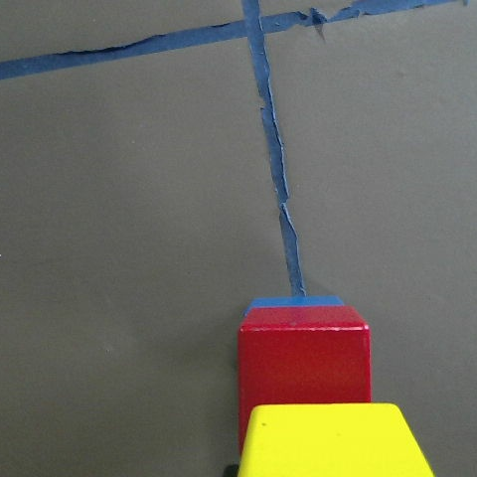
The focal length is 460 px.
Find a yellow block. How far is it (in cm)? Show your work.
Pixel: (329, 443)
Edge pixels: (245, 439), (415, 439)
Size in pixels = 415 - 245 = 170 px
Physical size ~ 5.0 cm
Distance from the camera = focal length * physical size / size in pixels = 460 * 5.0 / 170 = 13.5 cm
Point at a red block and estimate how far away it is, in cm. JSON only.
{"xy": [303, 357], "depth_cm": 17.0}
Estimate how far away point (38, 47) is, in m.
0.268
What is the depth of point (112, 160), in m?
0.268
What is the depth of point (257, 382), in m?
0.170
